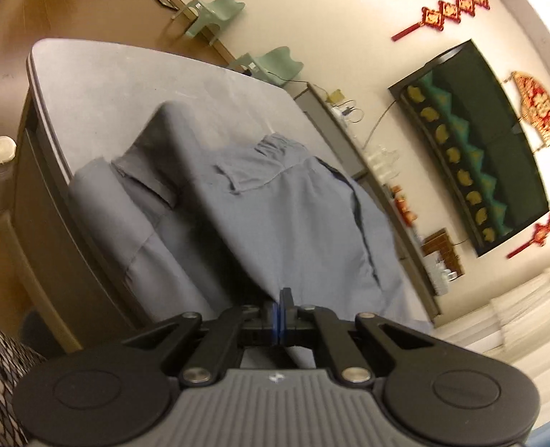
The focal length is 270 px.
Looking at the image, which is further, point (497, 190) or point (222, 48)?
point (222, 48)

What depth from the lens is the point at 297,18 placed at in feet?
5.104

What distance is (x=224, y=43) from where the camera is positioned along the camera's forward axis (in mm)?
1799

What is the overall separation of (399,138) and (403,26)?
86.3cm

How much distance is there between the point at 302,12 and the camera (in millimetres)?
1521

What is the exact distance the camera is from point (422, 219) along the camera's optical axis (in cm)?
179.6

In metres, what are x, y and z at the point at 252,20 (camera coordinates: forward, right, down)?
(1.659, -0.187, -1.600)

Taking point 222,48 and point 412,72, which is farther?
point 222,48

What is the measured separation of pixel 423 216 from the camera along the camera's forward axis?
5.868 feet

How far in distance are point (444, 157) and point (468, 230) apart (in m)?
0.587

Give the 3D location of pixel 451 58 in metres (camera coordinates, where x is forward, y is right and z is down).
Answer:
(1.235, 1.166, -1.119)

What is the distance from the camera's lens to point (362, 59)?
1.537 meters

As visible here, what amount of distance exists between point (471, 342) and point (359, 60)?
231.4 centimetres

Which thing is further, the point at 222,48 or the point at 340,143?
the point at 222,48

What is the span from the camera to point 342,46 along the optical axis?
154.9cm

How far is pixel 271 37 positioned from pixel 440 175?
1.609 meters

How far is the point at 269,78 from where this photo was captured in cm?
151.8
